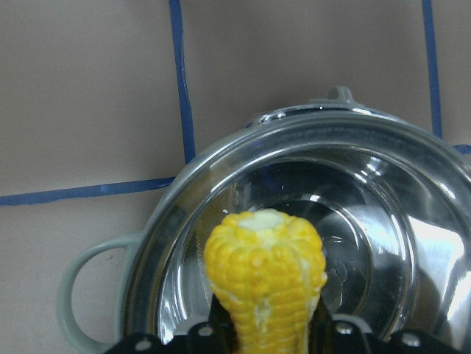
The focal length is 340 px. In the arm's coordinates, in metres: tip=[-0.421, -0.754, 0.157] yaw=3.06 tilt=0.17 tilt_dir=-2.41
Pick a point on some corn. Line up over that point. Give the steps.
Corn: pixel (265, 273)
Going straight down, the gripper lands at: (263, 300)
Offset right in the image: about -0.006 m
Offset up in the image: about 0.022 m
Image right, in the arm's axes = (cos(yaw), sin(yaw)) = (cos(3.06), sin(3.06)) = (-0.997, 0.082)
Image up, in the arm's axes = (-sin(yaw), cos(yaw)) = (-0.082, -0.997)
Move = offset right * image right + offset up * image up = -0.006 * (-0.997, 0.082) + 0.022 * (-0.082, -0.997) = (0.004, -0.022) m
Target = tip + move = (-0.421, -0.754) + (0.004, -0.022) = (-0.417, -0.776) m
Length of the move = sqrt(0.004^2 + (-0.022)^2) = 0.022 m
Lined up before the move (within 0.02 m)? 0.022 >= 0.02, so no
